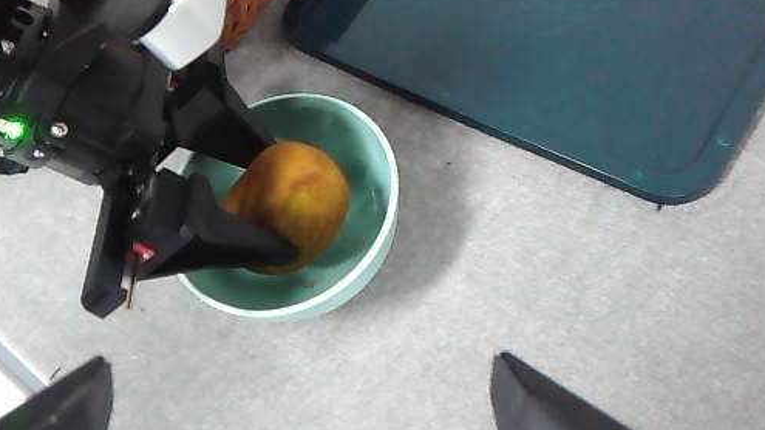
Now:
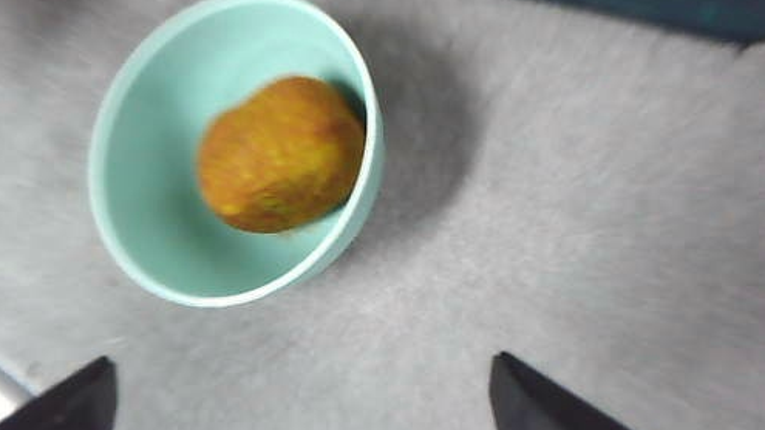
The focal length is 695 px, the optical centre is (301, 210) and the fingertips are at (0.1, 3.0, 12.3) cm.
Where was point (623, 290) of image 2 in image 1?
[555, 367]
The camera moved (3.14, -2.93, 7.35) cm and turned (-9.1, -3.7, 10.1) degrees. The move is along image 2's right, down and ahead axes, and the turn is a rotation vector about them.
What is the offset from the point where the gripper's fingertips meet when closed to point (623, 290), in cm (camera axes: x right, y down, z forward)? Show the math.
Match in image 1: (555, 367)
Lens distortion: small
Corrected for the turn = (555, 367) rotated by (9.1, 3.7, -10.1) degrees = (616, 206)
Parallax in y = 206 - 290 = -84 px
Pixels from centre = 206 - 210 = -4 px
Depth = (focal length · move down - pixels from centre · move ahead) / parallax = (695 · (-2.93) - (-4) · 7.35) / (-84) = (-2036.35 - (-29.4)) / (-84) = -2006.95 / (-84) = 23.9 cm
Right of the camera = (x - centre x) · depth / focal length = (623 - 301) · 23.9 / 695 = 11.1 cm
Down from the camera = (y - centre y) · depth / focal length = (290 - 210) · 23.9 / 695 = 2.8 cm
Offset = (right, down, depth) - fingertips = (11.1, 2.8, 23.9) - (0.1, 3.0, 12.3) = (11.0, -0.2, 11.6) cm
If I closed now, would that point be between the fingertips? no
